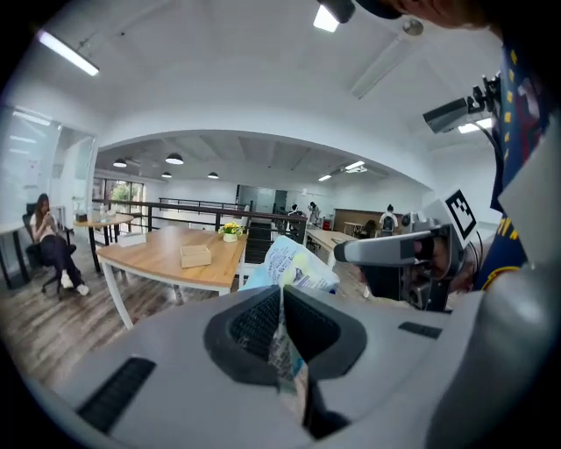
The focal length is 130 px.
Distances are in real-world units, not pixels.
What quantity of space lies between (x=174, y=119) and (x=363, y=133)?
311.2 cm

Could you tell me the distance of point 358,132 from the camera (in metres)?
1.794

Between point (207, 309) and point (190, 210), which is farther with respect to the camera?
point (190, 210)

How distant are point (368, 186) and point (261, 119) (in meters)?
4.955

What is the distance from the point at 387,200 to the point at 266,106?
4.806 meters

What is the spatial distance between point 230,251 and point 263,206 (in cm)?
589.4

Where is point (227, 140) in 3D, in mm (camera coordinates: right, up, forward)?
(-2041, 3152, 4444)

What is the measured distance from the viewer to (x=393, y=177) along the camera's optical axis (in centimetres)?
371.7

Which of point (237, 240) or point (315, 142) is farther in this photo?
point (315, 142)

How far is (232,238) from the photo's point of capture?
113.9 centimetres

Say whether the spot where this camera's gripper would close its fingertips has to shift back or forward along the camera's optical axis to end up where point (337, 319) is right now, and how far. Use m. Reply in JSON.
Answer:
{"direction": "back", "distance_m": 0.050}

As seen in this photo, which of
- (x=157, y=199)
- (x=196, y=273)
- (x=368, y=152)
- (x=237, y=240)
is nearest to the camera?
(x=196, y=273)

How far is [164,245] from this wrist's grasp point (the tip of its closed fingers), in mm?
1108

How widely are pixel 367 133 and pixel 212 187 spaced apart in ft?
21.782

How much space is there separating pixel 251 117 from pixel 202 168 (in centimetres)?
562.5

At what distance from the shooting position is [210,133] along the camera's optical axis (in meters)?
1.644

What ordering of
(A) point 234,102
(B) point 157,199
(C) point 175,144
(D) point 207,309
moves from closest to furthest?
(D) point 207,309, (A) point 234,102, (C) point 175,144, (B) point 157,199

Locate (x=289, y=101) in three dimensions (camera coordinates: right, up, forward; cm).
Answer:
(14.4, 185.5, 160.6)

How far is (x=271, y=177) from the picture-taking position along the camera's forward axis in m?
6.343

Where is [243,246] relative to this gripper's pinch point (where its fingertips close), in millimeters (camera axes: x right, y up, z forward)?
(-317, -153, 961)

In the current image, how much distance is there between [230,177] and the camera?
6123 millimetres

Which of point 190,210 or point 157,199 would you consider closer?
point 190,210

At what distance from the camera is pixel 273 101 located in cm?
158.2

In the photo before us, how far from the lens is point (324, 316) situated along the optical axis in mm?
66

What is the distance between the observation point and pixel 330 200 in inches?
267.20

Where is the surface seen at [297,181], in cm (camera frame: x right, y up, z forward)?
(87.2, 207.9, 647.7)

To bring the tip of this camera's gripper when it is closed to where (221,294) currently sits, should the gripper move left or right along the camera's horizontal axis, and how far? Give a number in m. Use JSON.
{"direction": "left", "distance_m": 0.302}
